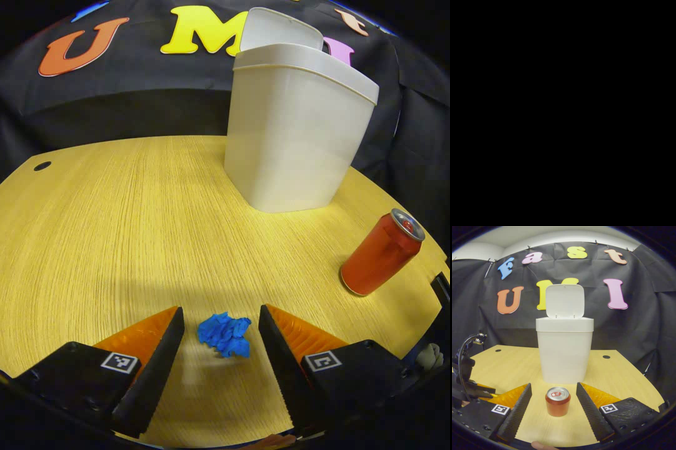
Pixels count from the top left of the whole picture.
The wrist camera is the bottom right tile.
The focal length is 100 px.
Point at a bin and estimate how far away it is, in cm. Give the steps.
Pixel: (565, 350)
Opposite edges: (537, 334), (592, 334)
Size in pixels = 592 − 537 = 55 px
Physical size ≈ 18.3 cm
Distance = focal length × physical size ÷ size in pixels = 100 × 18.3 ÷ 55 = 33.3 cm
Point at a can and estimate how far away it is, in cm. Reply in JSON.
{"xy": [557, 402], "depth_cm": 18.6}
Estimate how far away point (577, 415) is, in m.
0.22
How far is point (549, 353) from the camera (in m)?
0.35
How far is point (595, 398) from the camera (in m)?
0.09
